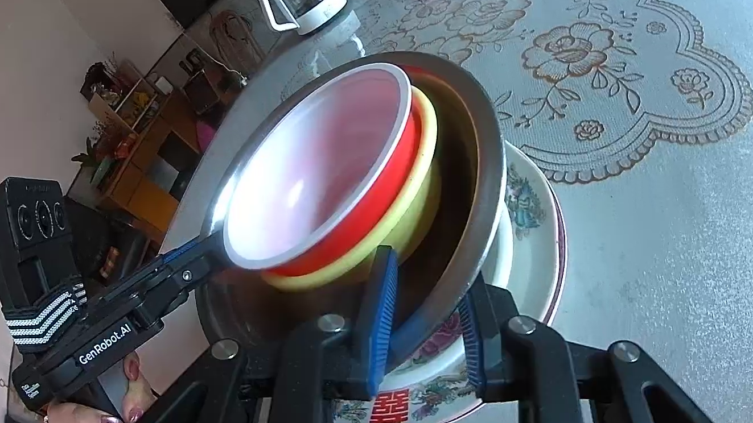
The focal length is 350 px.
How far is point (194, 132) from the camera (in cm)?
264.5
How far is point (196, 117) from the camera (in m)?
2.62
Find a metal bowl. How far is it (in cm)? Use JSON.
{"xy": [238, 307], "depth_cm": 14.7}
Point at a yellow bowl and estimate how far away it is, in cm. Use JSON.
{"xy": [408, 217], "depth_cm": 12.8}
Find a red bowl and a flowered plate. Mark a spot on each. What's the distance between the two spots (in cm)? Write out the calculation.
Red bowl: at (383, 191), depth ≈ 12.2 cm
Flowered plate: at (437, 399), depth ≈ 13.1 cm
Gap in the image plane ≈ 9.8 cm
Depth gap = 13.1 − 12.2 = 0.9 cm
Straight-line distance = √(gap in the image plane² + depth gap²) = √(9.8² + 0.9²) = 9.8 cm
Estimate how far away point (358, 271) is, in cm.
12.3
